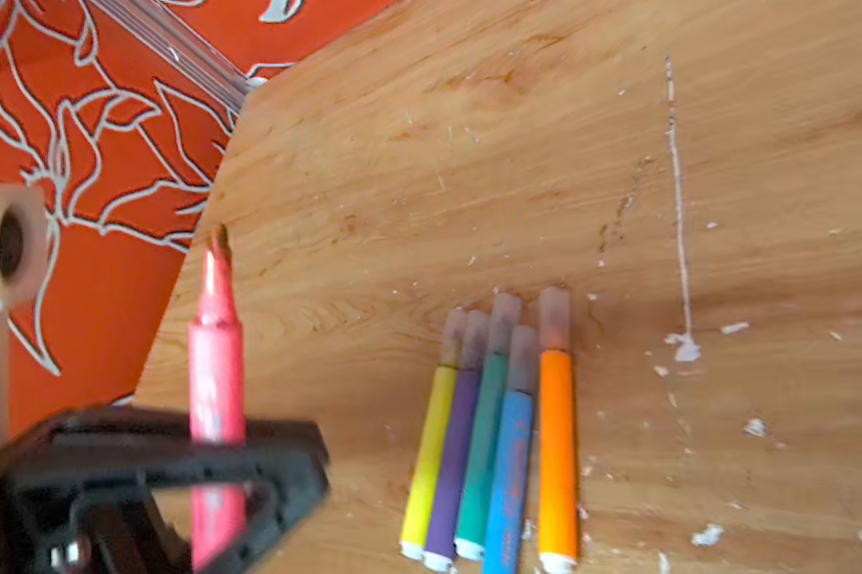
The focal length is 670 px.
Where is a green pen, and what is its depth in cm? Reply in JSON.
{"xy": [479, 481], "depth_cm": 33.7}
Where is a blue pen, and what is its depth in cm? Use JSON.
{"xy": [519, 402], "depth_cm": 34.2}
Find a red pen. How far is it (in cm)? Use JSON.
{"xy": [211, 331], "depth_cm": 18.1}
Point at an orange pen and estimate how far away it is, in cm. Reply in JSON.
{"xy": [552, 310], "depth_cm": 35.3}
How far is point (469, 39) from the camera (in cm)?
54.1
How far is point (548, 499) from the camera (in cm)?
30.5
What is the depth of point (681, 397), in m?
0.295
